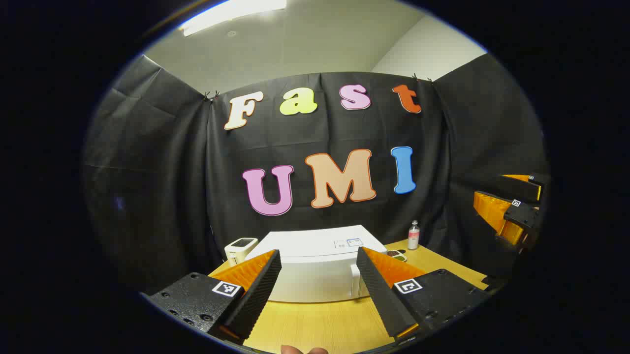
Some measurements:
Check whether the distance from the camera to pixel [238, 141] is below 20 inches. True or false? False.
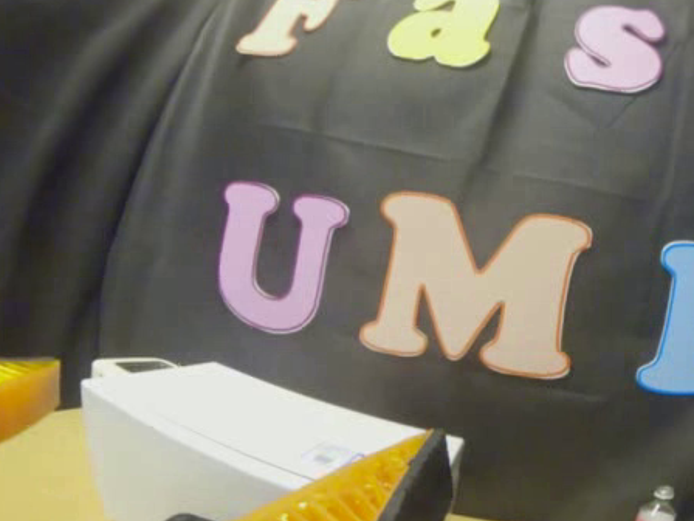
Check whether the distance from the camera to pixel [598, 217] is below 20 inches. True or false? False.
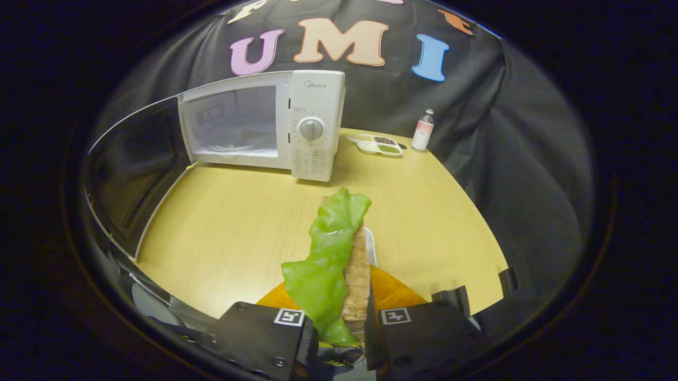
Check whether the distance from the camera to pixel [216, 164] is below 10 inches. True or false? False.
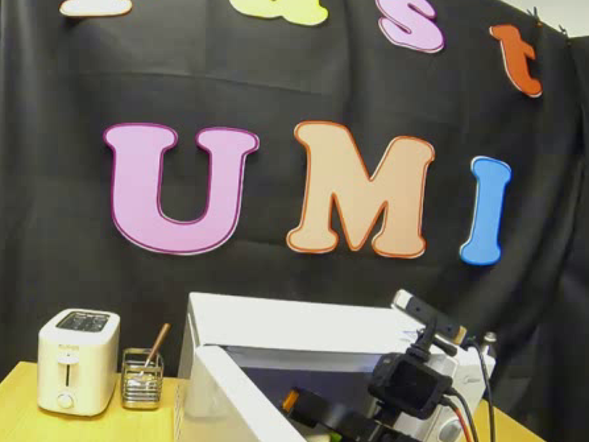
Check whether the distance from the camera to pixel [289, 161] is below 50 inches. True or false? True.
